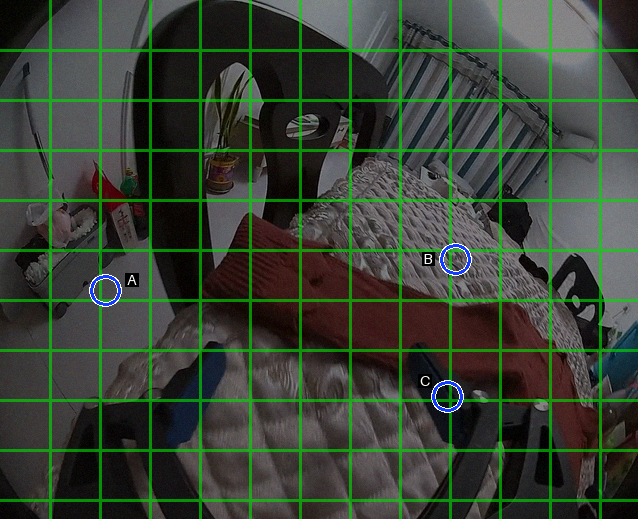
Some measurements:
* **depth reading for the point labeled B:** 29.6 cm.
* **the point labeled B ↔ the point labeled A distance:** 110.0 cm.
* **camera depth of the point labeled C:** 6.9 cm.
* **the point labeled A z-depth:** 70.0 cm.
